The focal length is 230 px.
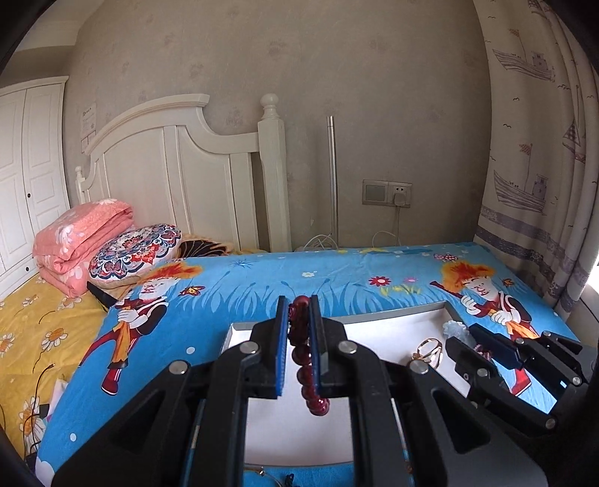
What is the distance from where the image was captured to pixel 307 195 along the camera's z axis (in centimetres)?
82.2

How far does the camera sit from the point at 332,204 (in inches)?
28.84

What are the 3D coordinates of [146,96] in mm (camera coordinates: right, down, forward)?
(-746, -735, 767)

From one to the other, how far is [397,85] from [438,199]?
17.10 inches

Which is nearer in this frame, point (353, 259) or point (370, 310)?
point (370, 310)

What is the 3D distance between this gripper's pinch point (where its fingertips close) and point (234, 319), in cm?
22.4

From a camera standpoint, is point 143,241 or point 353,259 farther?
point 143,241

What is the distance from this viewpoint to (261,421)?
17.5cm

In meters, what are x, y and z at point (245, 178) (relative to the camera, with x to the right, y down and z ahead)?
(-0.191, -0.247, 0.792)

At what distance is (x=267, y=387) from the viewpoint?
2.40 inches

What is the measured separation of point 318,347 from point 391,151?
2.554ft

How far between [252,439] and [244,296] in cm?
24.0

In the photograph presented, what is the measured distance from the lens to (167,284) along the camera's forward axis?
39.1 centimetres

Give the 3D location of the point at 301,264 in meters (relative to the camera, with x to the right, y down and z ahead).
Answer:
(0.005, 0.035, 0.453)

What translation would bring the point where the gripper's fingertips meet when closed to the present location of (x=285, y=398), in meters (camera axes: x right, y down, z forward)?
(-0.014, 0.120, 0.070)

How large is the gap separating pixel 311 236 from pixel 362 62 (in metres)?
0.684

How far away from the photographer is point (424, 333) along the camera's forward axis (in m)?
0.258

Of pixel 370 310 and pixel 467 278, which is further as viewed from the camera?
pixel 467 278

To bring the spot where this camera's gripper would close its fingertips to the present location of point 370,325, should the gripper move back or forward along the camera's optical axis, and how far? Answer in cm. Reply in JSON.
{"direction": "forward", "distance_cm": 14.2}

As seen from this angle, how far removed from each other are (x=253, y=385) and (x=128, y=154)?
125.7 centimetres

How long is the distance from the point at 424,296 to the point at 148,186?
1.139 meters

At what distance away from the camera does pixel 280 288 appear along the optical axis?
0.388m

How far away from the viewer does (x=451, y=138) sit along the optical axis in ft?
2.016

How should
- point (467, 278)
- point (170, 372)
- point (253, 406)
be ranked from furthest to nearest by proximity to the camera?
point (467, 278) > point (253, 406) > point (170, 372)

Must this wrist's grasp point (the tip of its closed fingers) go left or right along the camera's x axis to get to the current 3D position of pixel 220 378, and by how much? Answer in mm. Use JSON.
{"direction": "left", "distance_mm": 23}

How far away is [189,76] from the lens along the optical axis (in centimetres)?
70.1

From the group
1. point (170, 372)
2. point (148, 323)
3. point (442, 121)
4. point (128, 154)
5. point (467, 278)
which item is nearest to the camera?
point (170, 372)
